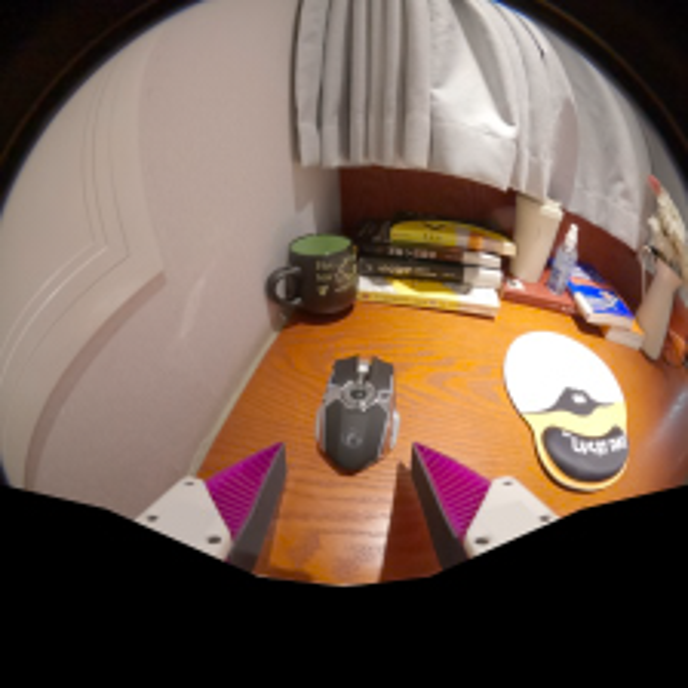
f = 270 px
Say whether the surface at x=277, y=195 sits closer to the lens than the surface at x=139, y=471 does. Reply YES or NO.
NO

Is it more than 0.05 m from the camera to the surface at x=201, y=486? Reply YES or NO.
YES

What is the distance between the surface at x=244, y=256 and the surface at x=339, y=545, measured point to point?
around 0.278 m

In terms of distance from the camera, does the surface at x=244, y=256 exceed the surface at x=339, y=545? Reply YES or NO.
YES

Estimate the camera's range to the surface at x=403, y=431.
around 0.235 m

